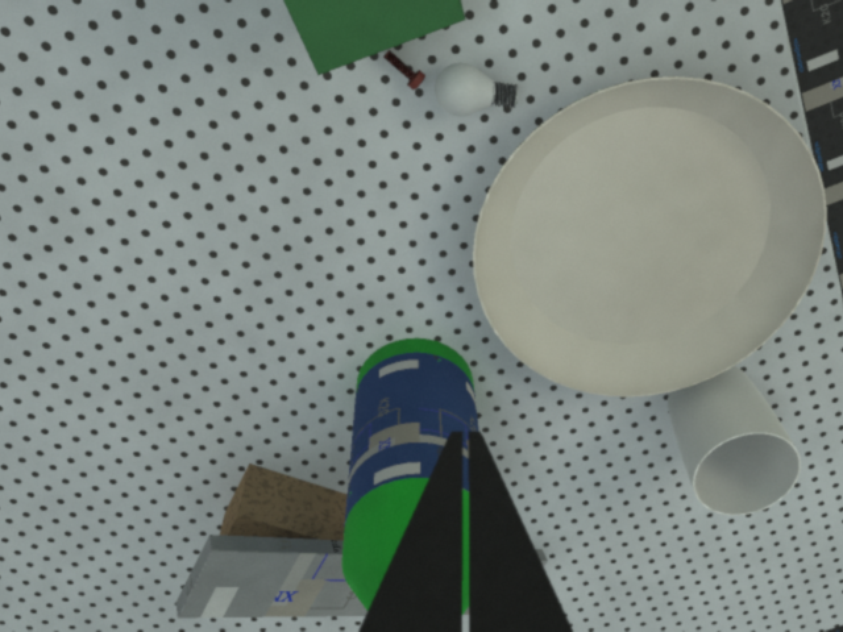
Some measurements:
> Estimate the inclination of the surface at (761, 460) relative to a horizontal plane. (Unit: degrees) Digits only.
88
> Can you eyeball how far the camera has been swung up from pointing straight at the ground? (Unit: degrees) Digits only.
32
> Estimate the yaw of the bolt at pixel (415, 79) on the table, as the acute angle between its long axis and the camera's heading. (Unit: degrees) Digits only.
48
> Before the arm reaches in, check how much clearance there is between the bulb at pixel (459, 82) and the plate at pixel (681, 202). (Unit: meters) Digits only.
0.014
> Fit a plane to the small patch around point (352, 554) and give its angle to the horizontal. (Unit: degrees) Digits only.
62
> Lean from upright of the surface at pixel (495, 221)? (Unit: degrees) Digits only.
50
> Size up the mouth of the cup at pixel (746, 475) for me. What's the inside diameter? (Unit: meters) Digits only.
0.059
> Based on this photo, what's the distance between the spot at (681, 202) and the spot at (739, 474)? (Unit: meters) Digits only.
0.172
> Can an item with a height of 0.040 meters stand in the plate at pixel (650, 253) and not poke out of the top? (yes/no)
no
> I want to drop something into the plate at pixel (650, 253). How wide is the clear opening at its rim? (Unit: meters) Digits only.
0.185
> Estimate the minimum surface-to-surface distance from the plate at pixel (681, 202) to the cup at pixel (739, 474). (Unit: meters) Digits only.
0.005
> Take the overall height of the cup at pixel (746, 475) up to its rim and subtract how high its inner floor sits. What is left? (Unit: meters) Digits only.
0.070
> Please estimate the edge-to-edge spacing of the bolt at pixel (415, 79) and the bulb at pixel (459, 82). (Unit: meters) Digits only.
0.006
